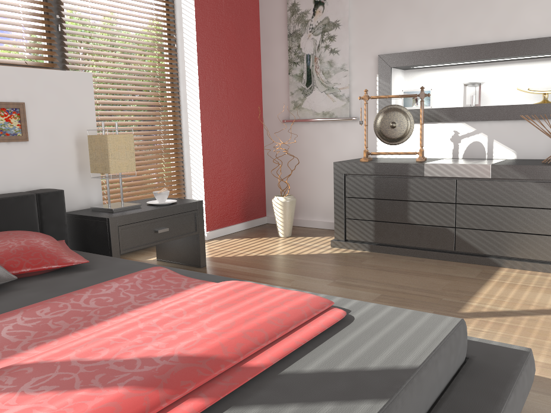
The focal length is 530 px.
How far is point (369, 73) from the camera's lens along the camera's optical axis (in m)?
4.01

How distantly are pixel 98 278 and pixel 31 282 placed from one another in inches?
9.4

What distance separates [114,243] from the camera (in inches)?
108

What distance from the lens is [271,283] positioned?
2922mm

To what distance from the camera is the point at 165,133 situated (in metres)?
3.93

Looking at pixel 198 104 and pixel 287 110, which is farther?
pixel 287 110

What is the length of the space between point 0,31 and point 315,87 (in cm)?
227

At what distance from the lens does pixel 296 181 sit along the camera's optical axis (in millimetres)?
4522

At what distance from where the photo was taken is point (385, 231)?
351 centimetres

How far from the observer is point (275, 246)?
3.81m

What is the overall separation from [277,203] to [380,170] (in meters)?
0.92

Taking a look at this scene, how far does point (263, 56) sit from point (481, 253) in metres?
2.50

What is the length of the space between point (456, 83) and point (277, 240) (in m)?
1.78

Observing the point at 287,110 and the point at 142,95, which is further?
the point at 287,110

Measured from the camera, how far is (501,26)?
11.3 ft

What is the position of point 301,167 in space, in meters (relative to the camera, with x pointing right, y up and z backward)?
(0.22, 0.33, -4.48)

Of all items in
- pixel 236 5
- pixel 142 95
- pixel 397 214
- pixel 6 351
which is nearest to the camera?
pixel 6 351

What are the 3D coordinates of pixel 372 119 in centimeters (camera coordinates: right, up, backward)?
(75, 67, -404)

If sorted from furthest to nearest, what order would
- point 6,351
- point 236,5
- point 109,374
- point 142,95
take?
point 236,5 > point 142,95 > point 6,351 > point 109,374

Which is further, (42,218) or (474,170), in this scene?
(474,170)

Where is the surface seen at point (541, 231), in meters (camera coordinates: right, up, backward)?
(1.51, -0.14, -2.95)

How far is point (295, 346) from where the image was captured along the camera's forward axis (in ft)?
4.21

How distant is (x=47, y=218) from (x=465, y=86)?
9.40 ft
